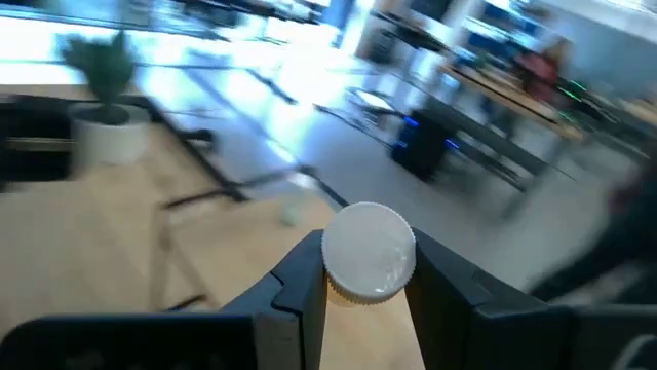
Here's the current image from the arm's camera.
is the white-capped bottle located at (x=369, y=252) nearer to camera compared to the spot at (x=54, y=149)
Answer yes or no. yes
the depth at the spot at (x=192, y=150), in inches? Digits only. 27.0
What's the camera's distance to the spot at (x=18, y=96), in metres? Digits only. 0.627
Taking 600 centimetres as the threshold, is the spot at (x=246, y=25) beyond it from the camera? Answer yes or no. no
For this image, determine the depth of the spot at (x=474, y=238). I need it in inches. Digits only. 94.3
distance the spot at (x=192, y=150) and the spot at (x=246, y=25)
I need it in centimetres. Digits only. 359.1
